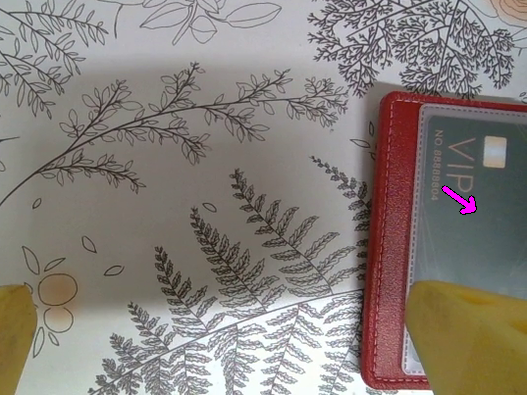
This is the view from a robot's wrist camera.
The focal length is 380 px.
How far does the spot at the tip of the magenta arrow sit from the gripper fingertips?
About 0.099 m.

